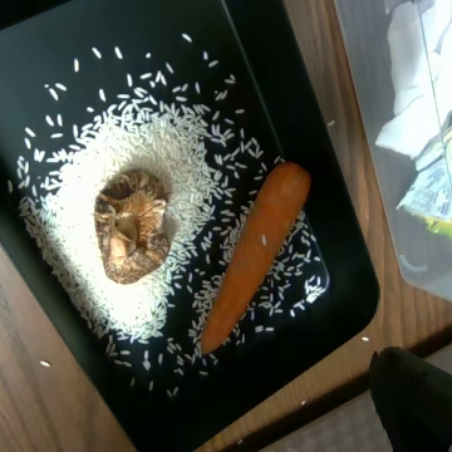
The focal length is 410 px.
The carrot less wide than 4 centimetres? Return a boolean. -> true
If you measured the carrot with a tape, what would you get along its longest side (centimetres)? -> That's around 13.7 centimetres.
